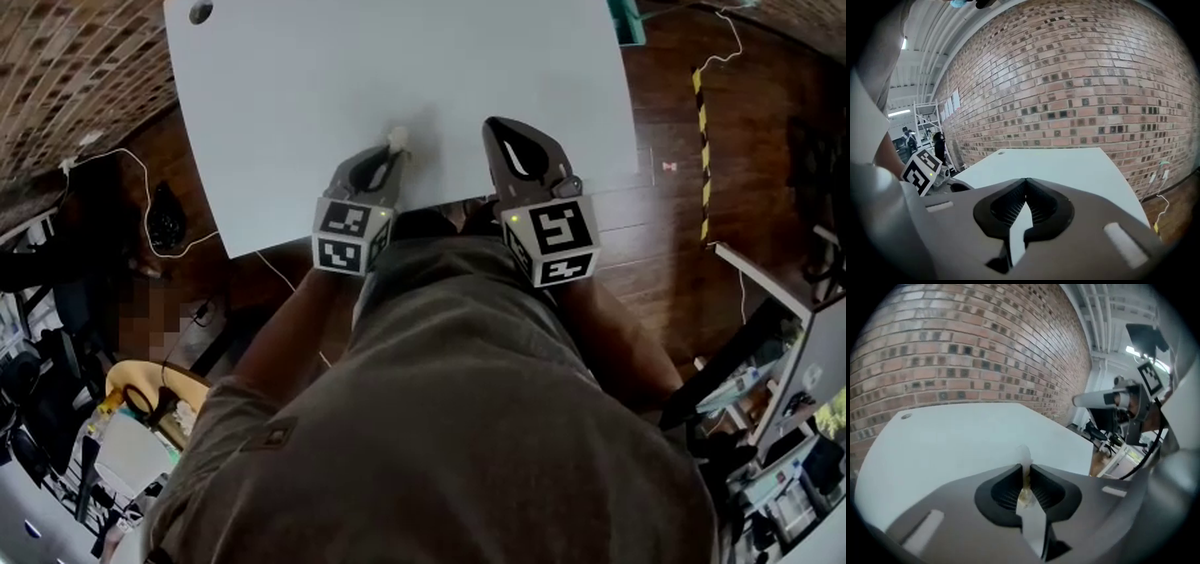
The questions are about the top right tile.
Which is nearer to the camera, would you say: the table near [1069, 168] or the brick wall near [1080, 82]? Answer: The table is closest.
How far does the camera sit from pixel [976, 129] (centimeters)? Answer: 85.9 cm, roughly.
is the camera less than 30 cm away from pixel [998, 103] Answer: no
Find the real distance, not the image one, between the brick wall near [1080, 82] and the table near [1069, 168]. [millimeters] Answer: 484 mm
